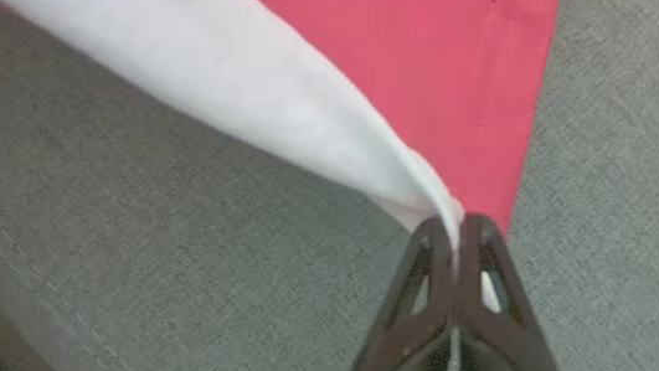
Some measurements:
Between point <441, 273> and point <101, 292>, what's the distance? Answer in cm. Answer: Roughly 12.5 cm
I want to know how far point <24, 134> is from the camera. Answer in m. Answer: Roughly 0.190 m
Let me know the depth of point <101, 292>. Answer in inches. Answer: Roughly 7.3 in
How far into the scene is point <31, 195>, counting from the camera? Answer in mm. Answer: Roughly 189 mm
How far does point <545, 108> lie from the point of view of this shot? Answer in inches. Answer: Roughly 7.0 in
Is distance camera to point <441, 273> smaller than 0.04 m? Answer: No
